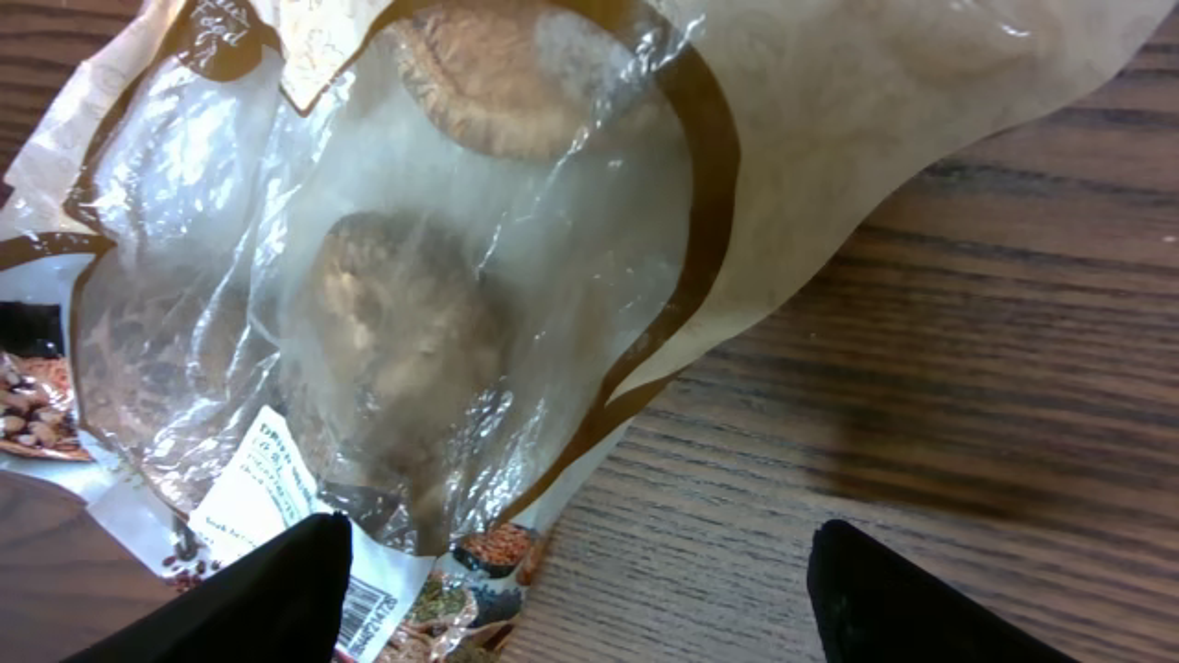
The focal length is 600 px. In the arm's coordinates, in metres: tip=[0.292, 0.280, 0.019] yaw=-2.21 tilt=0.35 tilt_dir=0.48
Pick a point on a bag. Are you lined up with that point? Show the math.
Bag: pixel (461, 240)
Spot straight below the gripper: (627, 465)
Error right in the image ≈ -0.025 m
Error up in the image ≈ 0.047 m
Image right, in the arm's axes = (cos(yaw), sin(yaw)) = (cos(-2.21), sin(-2.21)) = (-0.597, -0.803)
Image up, in the arm's axes = (-sin(yaw), cos(yaw)) = (0.803, -0.597)
Move = error right × image right + error up × image up = -0.025 × (-0.597, -0.803) + 0.047 × (0.803, -0.597) = (0.053, -0.008) m
Goal = tip + move = (0.292, 0.280) + (0.053, -0.008) = (0.345, 0.272) m
Length of the move = √(0.053² + (-0.008)²) = 0.054 m
Lined up (within 0.02 m)? 0.054 ≥ 0.02, so no
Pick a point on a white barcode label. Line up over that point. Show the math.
White barcode label: pixel (258, 485)
Spot straight below the gripper: (627, 465)
Error right in the image ≈ -0.069 m
Error up in the image ≈ -0.004 m
Image right, in the arm's axes = (cos(yaw), sin(yaw)) = (cos(-2.21), sin(-2.21)) = (-0.597, -0.803)
Image up, in the arm's axes = (-sin(yaw), cos(yaw)) = (0.803, -0.597)
Move = error right × image right + error up × image up = -0.069 × (-0.597, -0.803) + (-0.004) × (0.803, -0.597) = (0.038, 0.058) m
Goal = tip + move = (0.292, 0.280) + (0.038, 0.058) = (0.330, 0.338) m
Length of the move = √(0.038² + 0.058²) = 0.069 m
Already lined up (within 0.02 m)? 0.069 ≥ 0.02, so no
